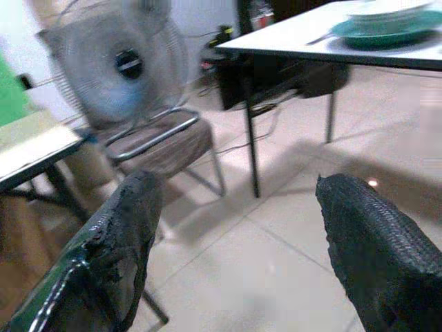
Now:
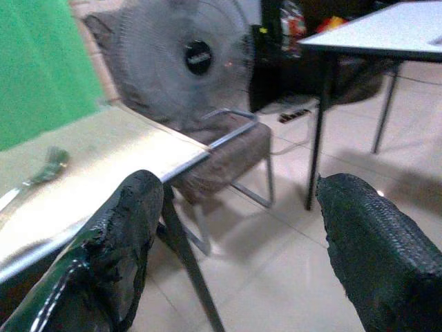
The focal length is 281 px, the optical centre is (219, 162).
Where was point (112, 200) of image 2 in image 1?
on the gripper
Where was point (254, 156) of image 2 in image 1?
[194, 149]
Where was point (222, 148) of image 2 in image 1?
[163, 142]
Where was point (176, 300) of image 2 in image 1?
hidden
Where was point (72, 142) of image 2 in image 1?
out of view
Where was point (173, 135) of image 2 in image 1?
[66, 131]
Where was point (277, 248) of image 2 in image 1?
[222, 231]
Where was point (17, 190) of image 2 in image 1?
out of view
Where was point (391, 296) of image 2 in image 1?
on the gripper
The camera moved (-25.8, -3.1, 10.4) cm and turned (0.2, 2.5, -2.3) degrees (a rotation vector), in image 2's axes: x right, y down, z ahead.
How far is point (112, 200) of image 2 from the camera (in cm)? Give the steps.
Match in image 1: it moves with the camera, so can't triangulate
Depth ≈ 7.5 cm
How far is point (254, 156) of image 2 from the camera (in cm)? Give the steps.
Match in image 1: (194, 149)
Lens distortion: small
Without the rotation = (194, 149) rotated by (-0.2, -2.5, 2.3) degrees = (182, 149)
Parallax in x = 182 − 254 = -72 px
Pixels from centre = 182 − 219 = -37 px
Depth = (focal length × move right − pixels from centre × move ahead) ÷ parallax = (281 × (-25.8) − (-37) × 10.4) ÷ (-72) = (-7249.8 − (-384.8)) ÷ (-72) = -6865 ÷ (-72) = 95.3 cm
